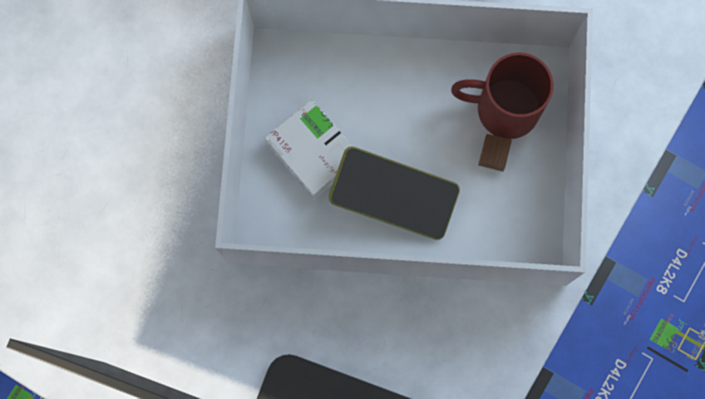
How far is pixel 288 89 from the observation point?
1.383m

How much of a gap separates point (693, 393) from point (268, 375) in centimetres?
106.4

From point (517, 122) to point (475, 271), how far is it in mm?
178

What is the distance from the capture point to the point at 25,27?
1406 millimetres

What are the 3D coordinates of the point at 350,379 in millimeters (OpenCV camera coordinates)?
(-2, 208, 1307)

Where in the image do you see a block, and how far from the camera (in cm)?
(495,152), 134.5 cm

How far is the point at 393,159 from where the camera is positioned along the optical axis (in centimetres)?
136.5

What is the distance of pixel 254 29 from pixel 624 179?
0.486 metres

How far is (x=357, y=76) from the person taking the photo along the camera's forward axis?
4.546ft

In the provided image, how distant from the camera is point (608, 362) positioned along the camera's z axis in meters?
2.089

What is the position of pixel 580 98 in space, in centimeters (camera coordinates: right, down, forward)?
(25.9, -11.5, 128.5)

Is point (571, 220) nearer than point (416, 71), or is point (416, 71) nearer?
point (571, 220)

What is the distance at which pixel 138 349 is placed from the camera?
132.6cm

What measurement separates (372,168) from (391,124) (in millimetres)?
88

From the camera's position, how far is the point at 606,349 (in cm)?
209.3

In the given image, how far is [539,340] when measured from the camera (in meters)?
1.323

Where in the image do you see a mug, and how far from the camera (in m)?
(512, 92), 1.375 m
